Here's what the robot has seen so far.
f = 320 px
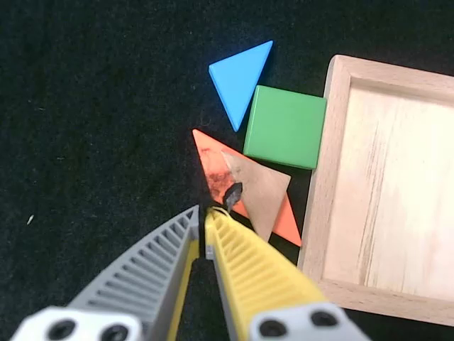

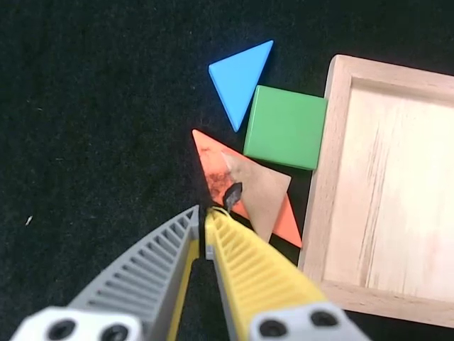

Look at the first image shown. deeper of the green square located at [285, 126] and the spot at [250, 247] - the green square located at [285, 126]
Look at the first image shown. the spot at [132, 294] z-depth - 0.083 m
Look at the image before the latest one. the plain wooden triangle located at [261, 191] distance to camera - 0.143 m
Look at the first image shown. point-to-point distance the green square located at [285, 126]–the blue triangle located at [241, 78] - 0.031 m
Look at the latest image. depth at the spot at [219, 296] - 0.151 m
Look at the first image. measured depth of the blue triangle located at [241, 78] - 0.157 m
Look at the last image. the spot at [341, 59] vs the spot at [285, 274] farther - the spot at [341, 59]
